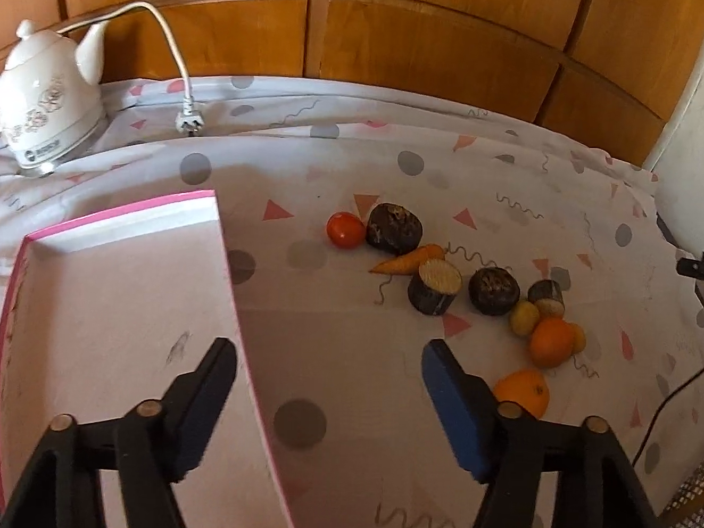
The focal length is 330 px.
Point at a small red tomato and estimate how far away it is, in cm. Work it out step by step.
Position in the image: (347, 231)
Edge pixels: (326, 230), (365, 230)
Apparent span = 365 - 326 = 39 px
True span ≈ 3.1 cm
Distance from the camera = focal length × true span / apparent span = 330 × 3.1 / 39 = 26.2 cm
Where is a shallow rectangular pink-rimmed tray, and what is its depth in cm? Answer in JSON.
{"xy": [116, 303], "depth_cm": 19.9}
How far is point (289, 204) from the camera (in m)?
0.28
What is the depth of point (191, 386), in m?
0.08
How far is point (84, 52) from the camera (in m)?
0.25
